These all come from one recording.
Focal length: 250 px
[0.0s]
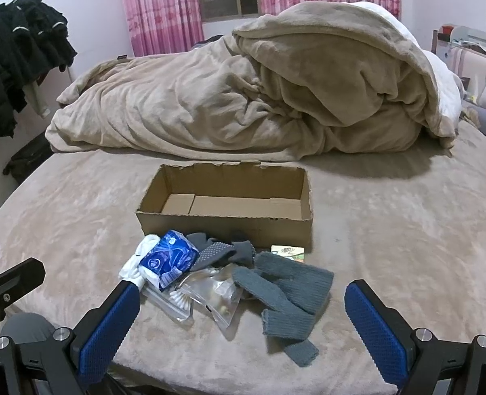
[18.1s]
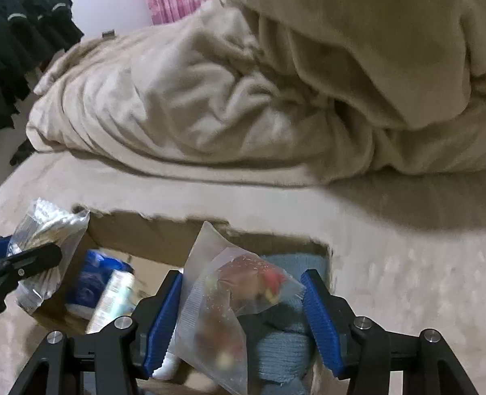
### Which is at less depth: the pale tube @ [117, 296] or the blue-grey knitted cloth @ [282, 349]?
blue-grey knitted cloth

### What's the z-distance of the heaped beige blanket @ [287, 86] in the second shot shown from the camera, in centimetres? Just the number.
28.0

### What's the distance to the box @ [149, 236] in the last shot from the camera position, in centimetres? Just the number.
21.4

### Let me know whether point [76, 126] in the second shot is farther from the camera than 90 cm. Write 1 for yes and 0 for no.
0

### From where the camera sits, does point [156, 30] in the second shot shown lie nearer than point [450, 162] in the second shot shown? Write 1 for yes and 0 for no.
0

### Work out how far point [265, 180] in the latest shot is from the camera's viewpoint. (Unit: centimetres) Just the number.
30.9

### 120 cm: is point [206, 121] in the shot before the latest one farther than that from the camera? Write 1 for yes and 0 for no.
0

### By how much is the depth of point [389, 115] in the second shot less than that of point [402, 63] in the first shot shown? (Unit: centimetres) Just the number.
12.9

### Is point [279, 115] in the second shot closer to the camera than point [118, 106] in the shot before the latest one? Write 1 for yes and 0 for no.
1

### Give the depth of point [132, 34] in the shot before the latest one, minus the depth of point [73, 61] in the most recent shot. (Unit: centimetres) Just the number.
177.9

